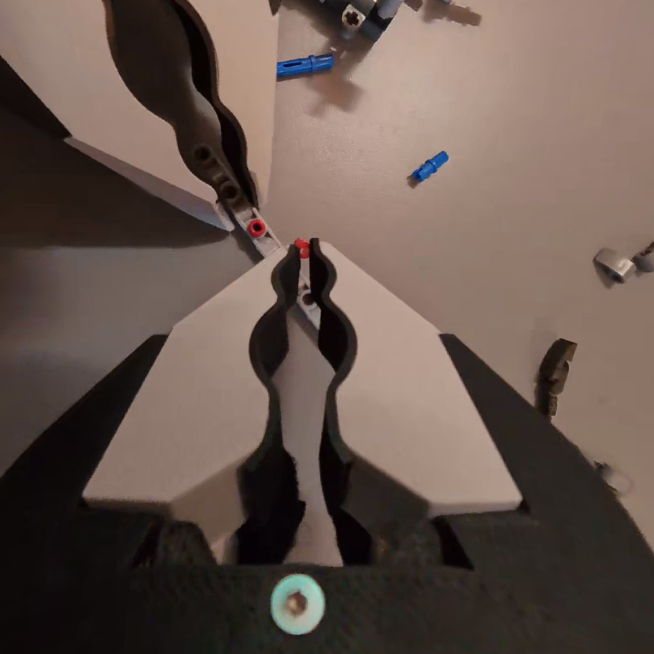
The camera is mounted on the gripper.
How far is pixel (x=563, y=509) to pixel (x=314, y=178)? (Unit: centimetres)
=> 13.8 cm
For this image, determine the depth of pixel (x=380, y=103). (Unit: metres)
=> 0.172 m
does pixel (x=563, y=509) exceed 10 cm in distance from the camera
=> no
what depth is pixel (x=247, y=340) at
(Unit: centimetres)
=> 9.2 cm
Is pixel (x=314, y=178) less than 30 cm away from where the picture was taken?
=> yes
